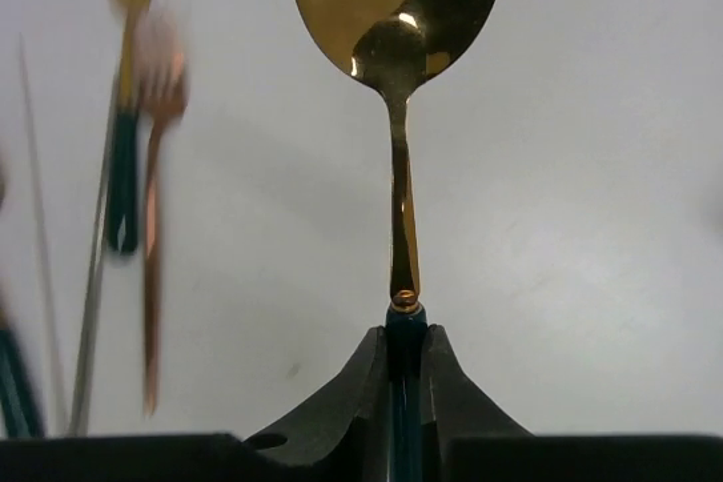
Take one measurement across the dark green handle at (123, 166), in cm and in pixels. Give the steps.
Physical size ≈ 7.5 cm
Edges: (123, 109), (123, 254)
Apparent size = 254 − 109 = 145 px
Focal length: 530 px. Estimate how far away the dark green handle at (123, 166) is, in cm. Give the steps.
Distance = focal length × physical size / apparent size = 530 × 7.5 / 145 = 27.4 cm
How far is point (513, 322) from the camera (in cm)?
27.6
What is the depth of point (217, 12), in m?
0.27
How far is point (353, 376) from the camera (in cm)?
10.5
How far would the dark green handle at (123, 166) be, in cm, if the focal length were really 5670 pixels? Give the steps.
Distance = focal length × physical size / apparent size = 5670 × 7.5 / 145 = 293.3 cm
